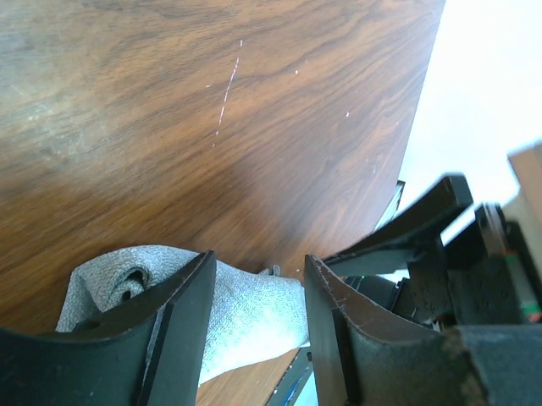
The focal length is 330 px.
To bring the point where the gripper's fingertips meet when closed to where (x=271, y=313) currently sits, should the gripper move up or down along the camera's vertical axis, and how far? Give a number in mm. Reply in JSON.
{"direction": "down", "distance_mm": 34}

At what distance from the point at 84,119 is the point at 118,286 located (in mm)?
52

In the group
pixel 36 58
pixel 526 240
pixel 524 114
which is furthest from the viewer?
pixel 524 114

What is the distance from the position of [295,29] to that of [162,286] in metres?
0.14

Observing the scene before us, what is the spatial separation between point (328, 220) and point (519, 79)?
465 mm

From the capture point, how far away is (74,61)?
0.08m

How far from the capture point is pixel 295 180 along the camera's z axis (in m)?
0.23

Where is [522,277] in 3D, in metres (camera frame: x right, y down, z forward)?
(0.111, 0.033, 0.147)

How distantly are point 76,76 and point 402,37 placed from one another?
0.35 m

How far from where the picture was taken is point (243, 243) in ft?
0.62

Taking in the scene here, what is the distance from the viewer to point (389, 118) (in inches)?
16.32

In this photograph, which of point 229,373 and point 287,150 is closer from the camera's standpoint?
point 287,150

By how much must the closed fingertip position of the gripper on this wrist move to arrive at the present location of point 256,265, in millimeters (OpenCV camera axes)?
(-5, 14, 67)

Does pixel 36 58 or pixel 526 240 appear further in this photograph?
pixel 526 240

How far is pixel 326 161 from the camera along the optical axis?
266 millimetres

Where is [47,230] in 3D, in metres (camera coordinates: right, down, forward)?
(-0.064, 0.007, 0.090)

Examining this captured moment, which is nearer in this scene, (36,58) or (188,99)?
(36,58)

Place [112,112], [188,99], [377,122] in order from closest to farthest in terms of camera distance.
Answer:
[112,112], [188,99], [377,122]

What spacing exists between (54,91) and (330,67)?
0.567 ft

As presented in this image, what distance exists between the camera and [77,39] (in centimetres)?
8.1

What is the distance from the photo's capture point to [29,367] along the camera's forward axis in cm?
4.0

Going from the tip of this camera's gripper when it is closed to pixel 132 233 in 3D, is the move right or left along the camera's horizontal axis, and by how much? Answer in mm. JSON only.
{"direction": "left", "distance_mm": 43}

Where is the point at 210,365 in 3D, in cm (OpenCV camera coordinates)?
(-2.9, 7.1, 14.5)

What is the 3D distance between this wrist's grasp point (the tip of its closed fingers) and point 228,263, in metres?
0.04

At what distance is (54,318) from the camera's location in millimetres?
101

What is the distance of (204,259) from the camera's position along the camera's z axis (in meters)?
0.13
